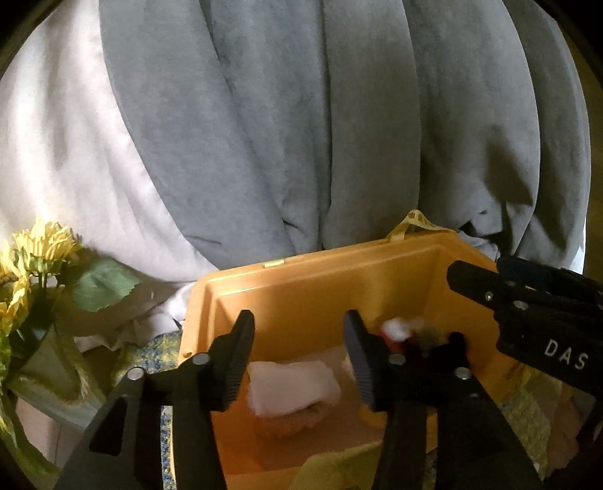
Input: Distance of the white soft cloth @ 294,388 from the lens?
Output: Around 17.6 cm.
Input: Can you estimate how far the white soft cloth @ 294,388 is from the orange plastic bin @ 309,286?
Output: Around 9.7 cm.
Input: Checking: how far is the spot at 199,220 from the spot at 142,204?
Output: Around 10.4 cm.
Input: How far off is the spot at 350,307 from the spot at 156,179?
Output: Around 27.1 cm.
